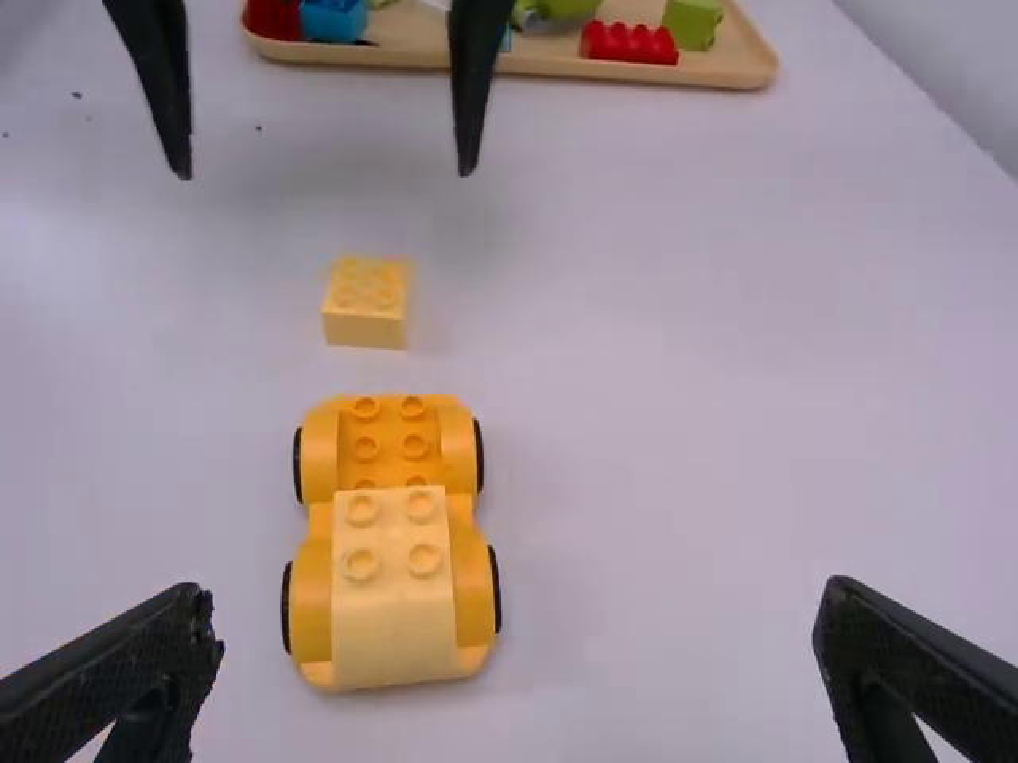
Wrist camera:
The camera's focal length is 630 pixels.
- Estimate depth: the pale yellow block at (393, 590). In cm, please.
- approximately 16.2cm
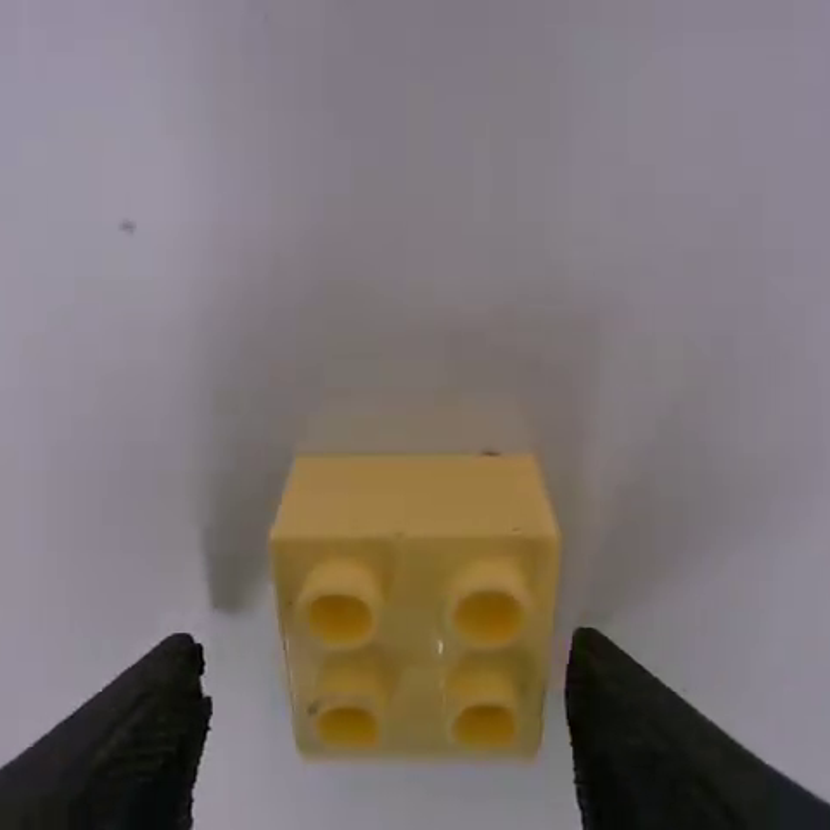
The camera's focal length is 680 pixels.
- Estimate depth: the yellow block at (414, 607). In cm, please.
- approximately 7.5cm
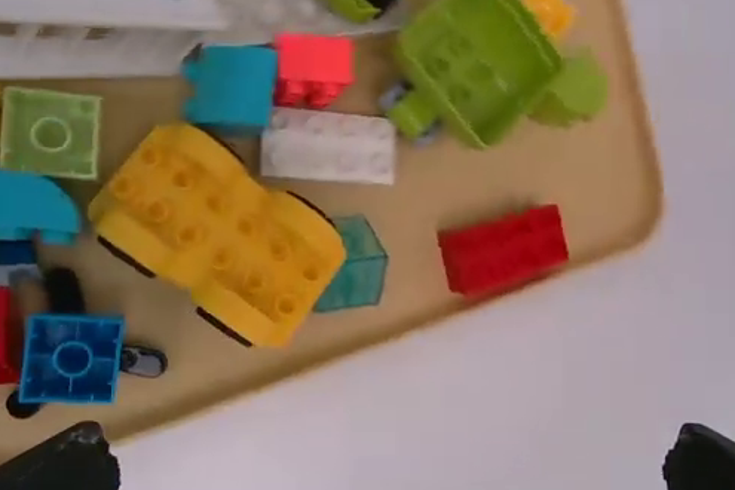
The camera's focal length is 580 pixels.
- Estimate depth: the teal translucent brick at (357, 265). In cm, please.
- approximately 26.0cm
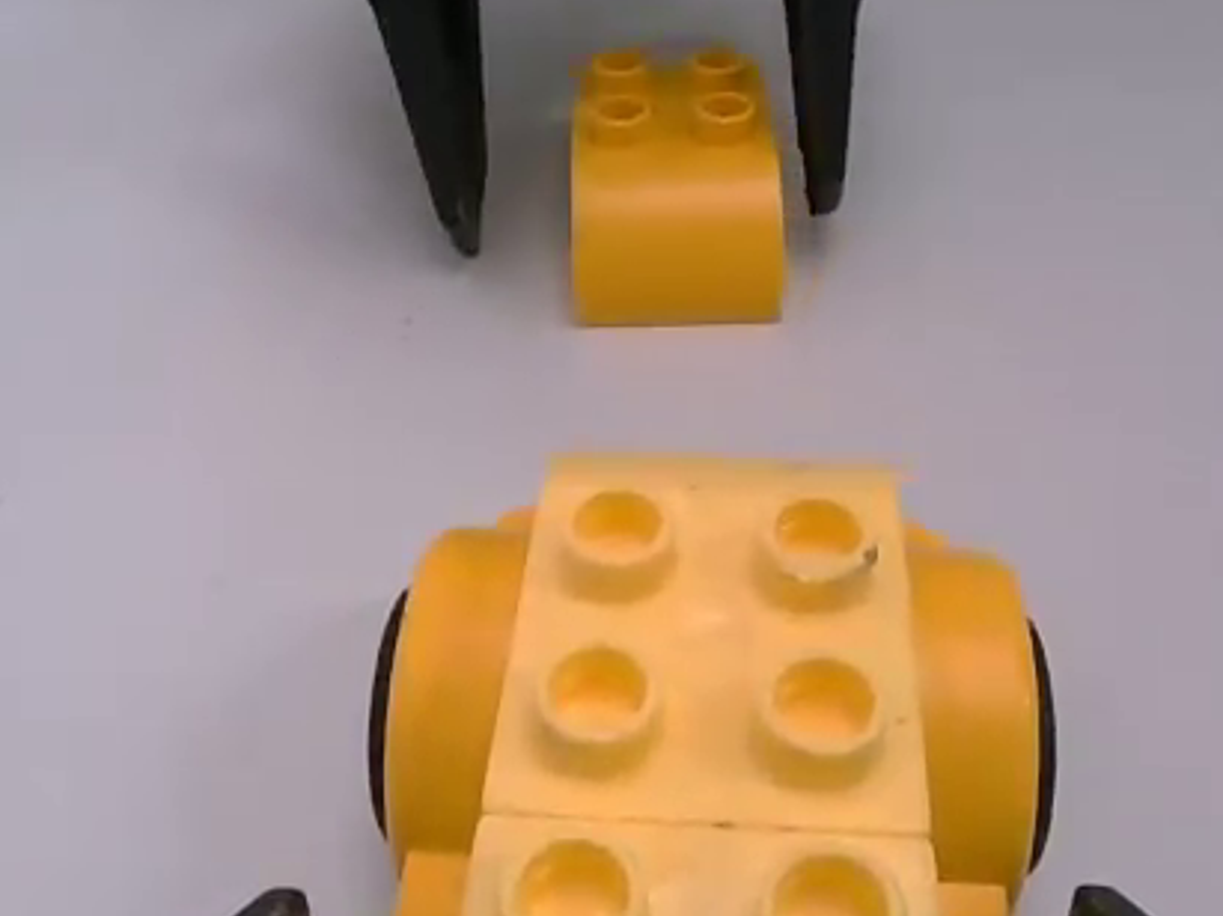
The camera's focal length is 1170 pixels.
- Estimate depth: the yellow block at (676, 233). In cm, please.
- approximately 17.4cm
